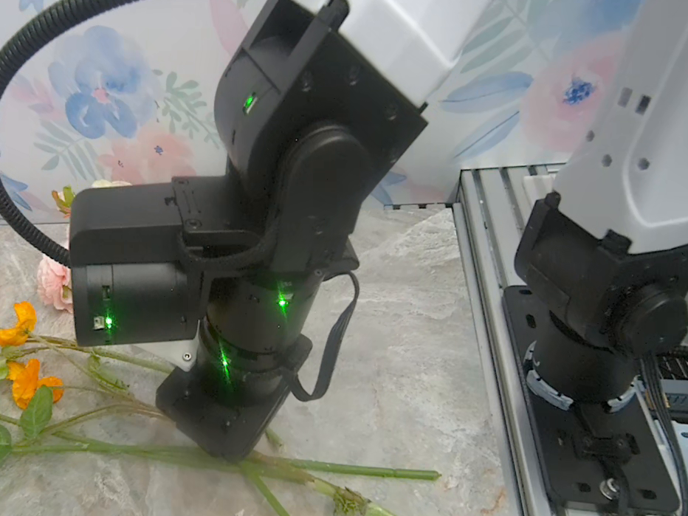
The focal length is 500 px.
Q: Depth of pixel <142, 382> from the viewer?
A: Approx. 43 centimetres.
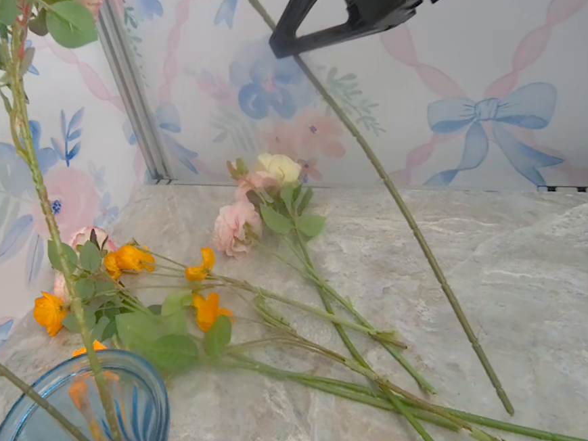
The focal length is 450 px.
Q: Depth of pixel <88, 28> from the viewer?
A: Approx. 29 centimetres.
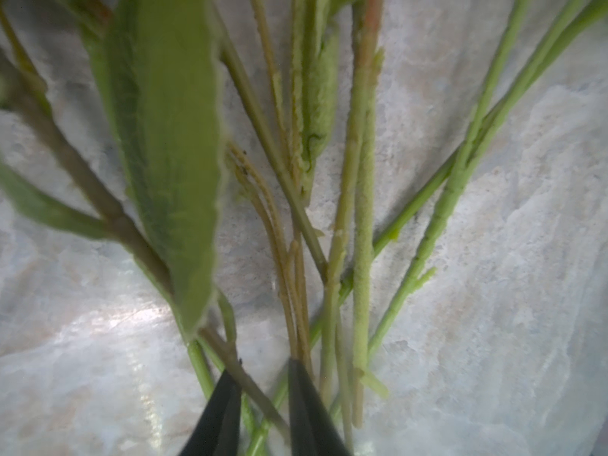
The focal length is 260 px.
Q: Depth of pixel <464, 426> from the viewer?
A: Approx. 19 centimetres.
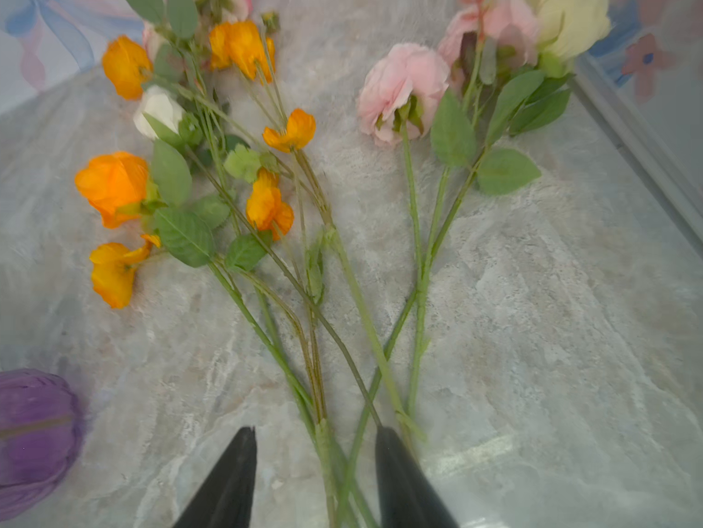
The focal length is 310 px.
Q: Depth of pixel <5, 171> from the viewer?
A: Approx. 34 centimetres.
